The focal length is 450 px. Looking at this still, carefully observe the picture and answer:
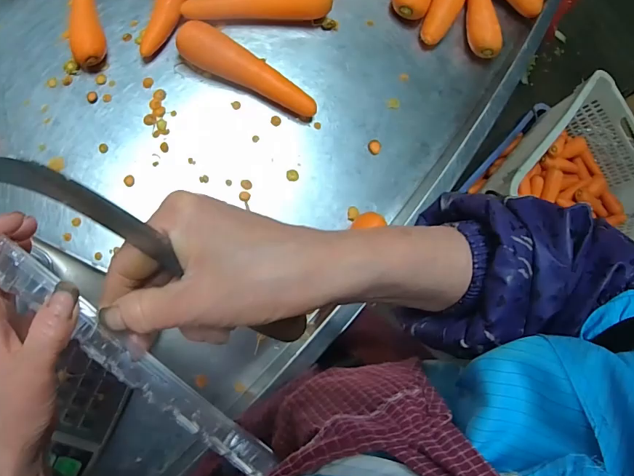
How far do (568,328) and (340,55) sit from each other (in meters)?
0.425

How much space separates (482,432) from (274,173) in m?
0.370

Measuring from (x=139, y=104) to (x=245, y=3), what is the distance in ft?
0.571

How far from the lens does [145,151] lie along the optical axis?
45.7 cm

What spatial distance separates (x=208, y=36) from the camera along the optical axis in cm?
44.6

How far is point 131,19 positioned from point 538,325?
0.521m

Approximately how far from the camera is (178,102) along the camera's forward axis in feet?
1.551

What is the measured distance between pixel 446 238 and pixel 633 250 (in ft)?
0.427

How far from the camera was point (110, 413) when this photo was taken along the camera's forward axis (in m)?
0.392

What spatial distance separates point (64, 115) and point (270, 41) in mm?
262

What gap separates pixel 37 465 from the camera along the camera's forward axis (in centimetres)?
20.0

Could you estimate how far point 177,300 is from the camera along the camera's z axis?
0.606ft

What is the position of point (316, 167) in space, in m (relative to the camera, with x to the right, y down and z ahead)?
(0.000, -0.079, 0.506)

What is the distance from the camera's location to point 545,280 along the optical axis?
22.6 centimetres

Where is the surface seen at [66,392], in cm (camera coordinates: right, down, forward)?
(-23.2, 15.3, 36.2)

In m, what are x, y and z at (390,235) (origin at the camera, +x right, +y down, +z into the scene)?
(0.035, -0.001, 0.215)

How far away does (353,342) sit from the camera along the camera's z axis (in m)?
0.475

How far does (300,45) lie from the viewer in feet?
1.708
